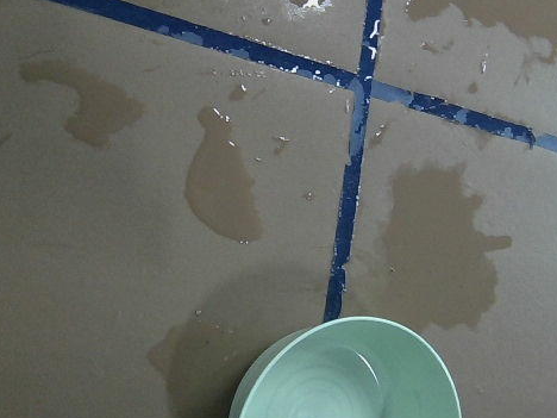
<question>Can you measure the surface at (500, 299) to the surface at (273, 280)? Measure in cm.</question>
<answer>approximately 15.0 centimetres</answer>
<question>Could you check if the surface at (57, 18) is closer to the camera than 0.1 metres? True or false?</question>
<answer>false</answer>
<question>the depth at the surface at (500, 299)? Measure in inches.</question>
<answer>approximately 13.2 inches</answer>
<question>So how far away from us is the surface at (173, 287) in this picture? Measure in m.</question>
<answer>approximately 0.265 metres</answer>
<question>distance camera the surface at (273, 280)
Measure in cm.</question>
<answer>approximately 28.3 centimetres</answer>
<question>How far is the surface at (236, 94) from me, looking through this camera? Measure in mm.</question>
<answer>approximately 281 millimetres</answer>
